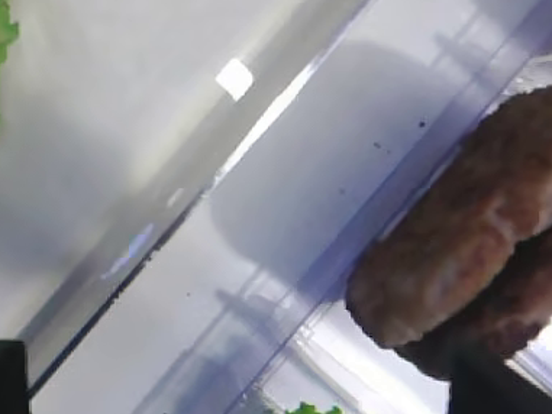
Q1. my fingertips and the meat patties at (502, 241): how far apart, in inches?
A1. Approximately 2.8in.

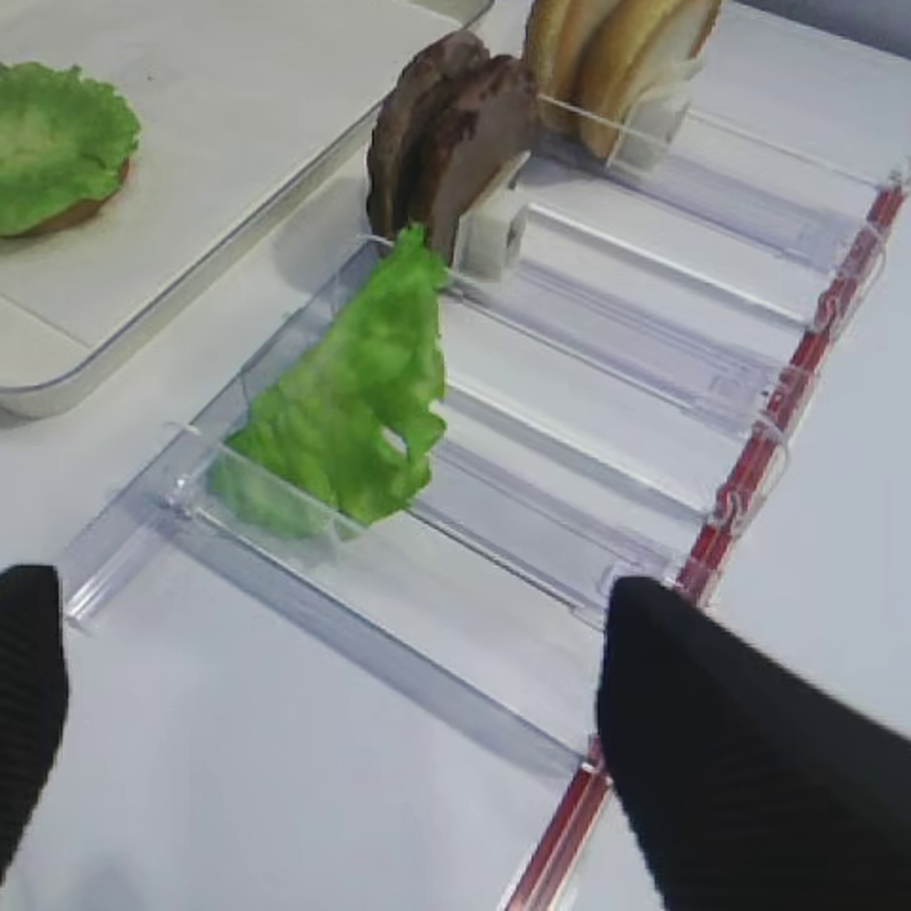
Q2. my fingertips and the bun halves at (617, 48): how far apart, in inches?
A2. Approximately 13.4in.

